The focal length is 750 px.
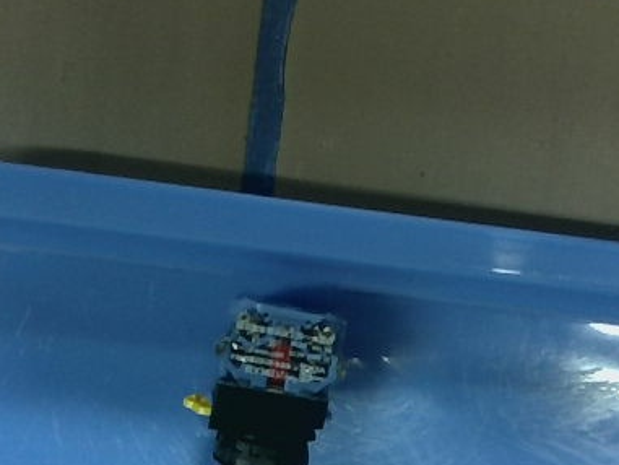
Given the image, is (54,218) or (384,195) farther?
(384,195)

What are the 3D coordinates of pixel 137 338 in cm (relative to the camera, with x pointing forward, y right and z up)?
(23.1, -5.3, -3.3)

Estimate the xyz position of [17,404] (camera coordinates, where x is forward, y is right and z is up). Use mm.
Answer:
(230, -91, -53)

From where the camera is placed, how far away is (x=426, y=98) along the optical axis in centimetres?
23.5

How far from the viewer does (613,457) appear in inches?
9.44

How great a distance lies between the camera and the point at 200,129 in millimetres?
231

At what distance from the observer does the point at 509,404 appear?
238mm

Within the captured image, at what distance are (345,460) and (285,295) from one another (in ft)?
0.187

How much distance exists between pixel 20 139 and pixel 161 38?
0.052 metres

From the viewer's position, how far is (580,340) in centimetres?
23.8

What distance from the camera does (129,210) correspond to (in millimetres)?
201

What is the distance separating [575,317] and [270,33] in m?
0.129

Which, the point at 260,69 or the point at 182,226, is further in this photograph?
the point at 260,69

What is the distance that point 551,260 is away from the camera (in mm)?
207

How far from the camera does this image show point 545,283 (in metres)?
0.209

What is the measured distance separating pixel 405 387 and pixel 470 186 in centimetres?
6.6

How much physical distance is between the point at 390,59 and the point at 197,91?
59 mm

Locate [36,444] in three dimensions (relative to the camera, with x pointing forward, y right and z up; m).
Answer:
(0.230, -0.085, -0.066)

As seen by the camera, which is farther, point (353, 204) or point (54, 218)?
point (353, 204)

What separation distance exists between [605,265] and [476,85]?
68 millimetres

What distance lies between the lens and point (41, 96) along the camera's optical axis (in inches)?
9.00
